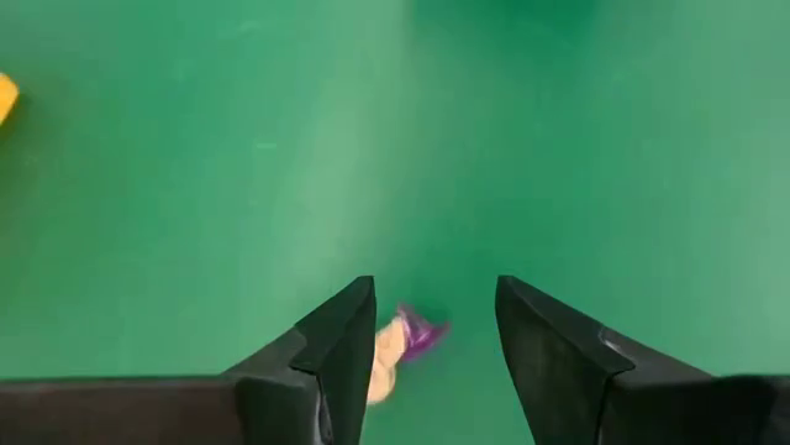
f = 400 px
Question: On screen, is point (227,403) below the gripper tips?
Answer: yes

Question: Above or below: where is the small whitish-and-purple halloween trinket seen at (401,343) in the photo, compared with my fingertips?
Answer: below

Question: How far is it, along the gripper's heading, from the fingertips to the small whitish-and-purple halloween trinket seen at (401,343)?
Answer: 1.3 in

